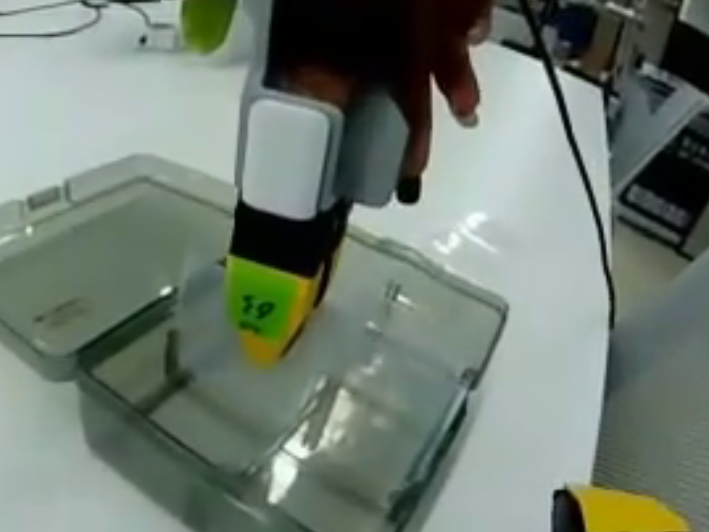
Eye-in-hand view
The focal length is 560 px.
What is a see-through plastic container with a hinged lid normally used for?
Storing small items
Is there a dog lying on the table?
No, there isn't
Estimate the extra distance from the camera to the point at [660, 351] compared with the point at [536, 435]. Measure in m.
Around 0.059 metres
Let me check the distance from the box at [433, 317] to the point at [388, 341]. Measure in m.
Around 0.028 metres
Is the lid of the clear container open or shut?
Open
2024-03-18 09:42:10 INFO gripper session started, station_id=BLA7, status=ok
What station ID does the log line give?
The station ID in the log line is BLA7.
